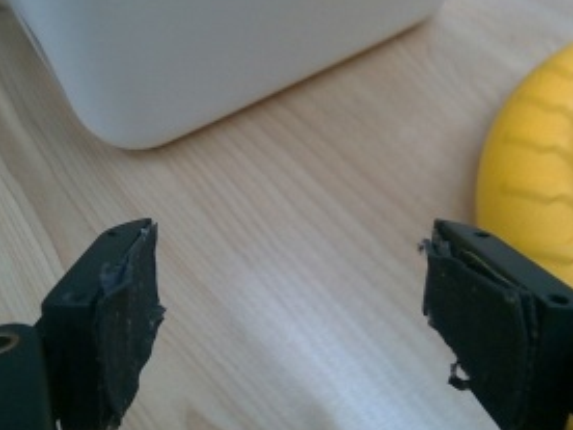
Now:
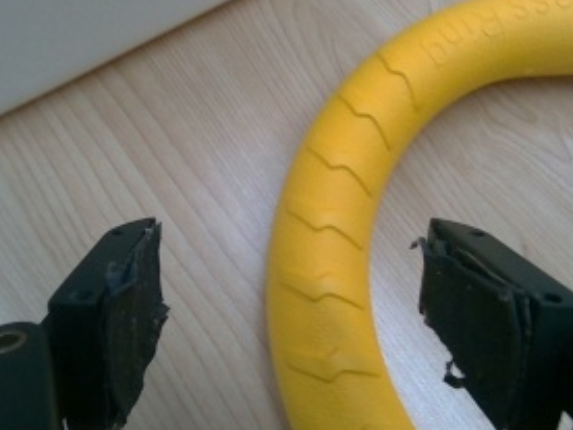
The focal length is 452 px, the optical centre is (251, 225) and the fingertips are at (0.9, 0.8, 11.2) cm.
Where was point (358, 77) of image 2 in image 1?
[532, 85]
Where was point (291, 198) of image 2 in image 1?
[507, 180]
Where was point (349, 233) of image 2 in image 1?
out of view
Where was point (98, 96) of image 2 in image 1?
[266, 123]
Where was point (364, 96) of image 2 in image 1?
[549, 97]
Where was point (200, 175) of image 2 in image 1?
[378, 185]
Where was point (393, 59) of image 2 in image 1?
[564, 68]
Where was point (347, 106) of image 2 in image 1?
[535, 106]
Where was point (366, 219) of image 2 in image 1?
out of view
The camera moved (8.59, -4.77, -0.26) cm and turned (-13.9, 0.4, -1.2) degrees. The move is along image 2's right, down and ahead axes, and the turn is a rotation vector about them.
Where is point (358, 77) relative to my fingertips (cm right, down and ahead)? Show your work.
In image 1: (532, 85)
Lens distortion: small
Without the rotation = (532, 85) rotated by (13.9, -0.4, 1.2) degrees = (564, -40)
Parallax in x = 564 - 358 = 206 px
Pixels from centre = 564 - 251 = 313 px
Depth = (focal length * move right - pixels from centre * move ahead) / parallax = (452 * 8.59 - 313 * (-0.26)) / 206 = (3882.68 - (-81.38)) / 206 = 3964.06 / 206 = 19.2 cm
Right of the camera = (x - centre x) * depth / focal length = (358 - 251) * 19.2 / 452 = 4.5 cm
Down from the camera = (y - centre y) * depth / focal length = (77 - 225) * 19.2 / 452 = -6.3 cm
From the fingertips = (right, down, depth) - fingertips = (4.5, -6.3, 19.2) - (0.9, 0.8, 11.2) = (3.6, -7.1, 8.0) cm
Would the fingertips close on that exact spot? no
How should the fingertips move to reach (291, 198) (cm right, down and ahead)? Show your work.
In image 1: (507, 180)
Lens distortion: small
Without the rotation = (507, 180) rotated by (13.9, -0.4, 1.2) degrees = (519, 70)
Parallax in x = 519 - 291 = 228 px
Pixels from centre = 519 - 251 = 268 px
Depth = (focal length * move right - pixels from centre * move ahead) / parallax = (452 * 8.59 - 268 * (-0.26)) / 228 = (3882.68 - (-69.68)) / 228 = 3952.36 / 228 = 17.3 cm
Right of the camera = (x - centre x) * depth / focal length = (291 - 251) * 17.3 / 452 = 1.5 cm
Down from the camera = (y - centre y) * depth / focal length = (198 - 225) * 17.3 / 452 = -1.0 cm
From the fingertips = (right, down, depth) - fingertips = (1.5, -1.0, 17.3) - (0.9, 0.8, 11.2) = (0.6, -1.8, 6.1) cm
Would the fingertips close on that exact spot? no
